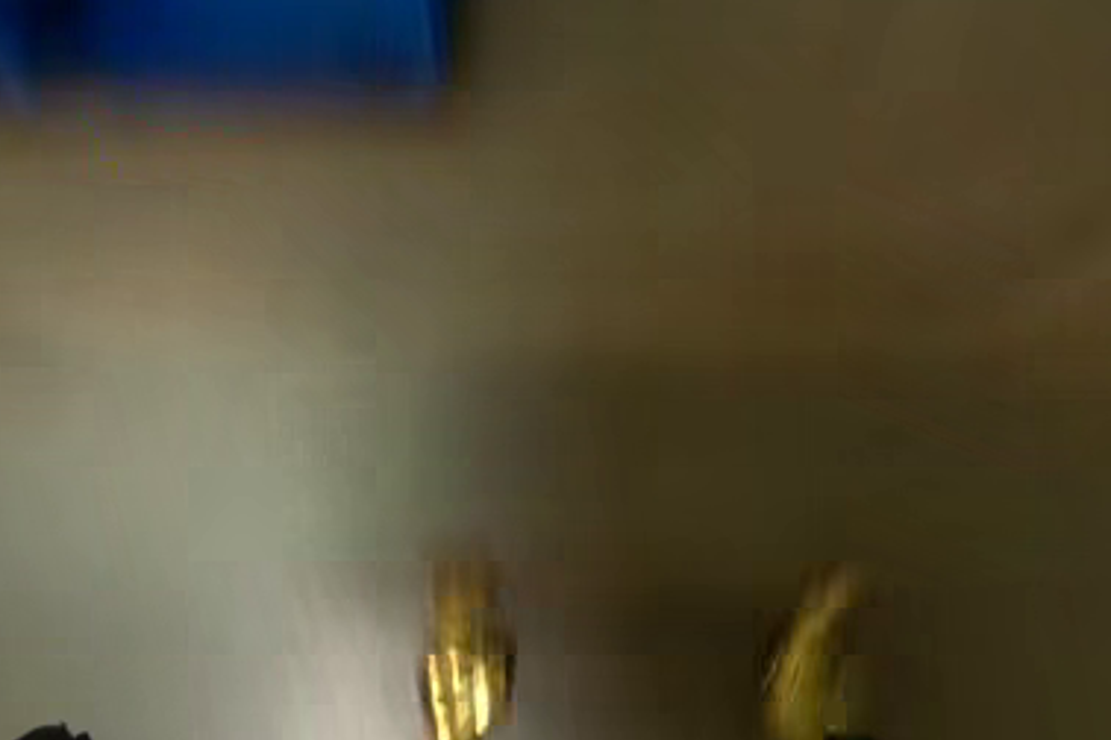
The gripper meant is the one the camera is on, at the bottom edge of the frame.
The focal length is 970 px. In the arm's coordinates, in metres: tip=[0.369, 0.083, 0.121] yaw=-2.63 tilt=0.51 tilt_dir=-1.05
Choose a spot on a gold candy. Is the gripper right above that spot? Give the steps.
Gold candy: at (468, 673)
Spot straight below the gripper: (475, 575)
Error right in the picture: about -0.001 m
Error up in the picture: about -0.024 m
Picture right, in the arm's axes = (cos(yaw), sin(yaw)) = (cos(-2.63), sin(-2.63)) = (-0.872, -0.490)
Picture up, in the arm's axes = (-sin(yaw), cos(yaw)) = (0.490, -0.872)
Move = error right * picture right + error up * picture up = -0.001 * (-0.872, -0.490) + (-0.024) * (0.490, -0.872) = (-0.011, 0.021) m
Goal = tip + move = (0.369, 0.083) + (-0.011, 0.021) = (0.358, 0.104) m
Distance to move = sqrt((-0.011)^2 + 0.021^2) = 0.024 m
Lined up (within 0.02 m)? 0.024 >= 0.02, so no
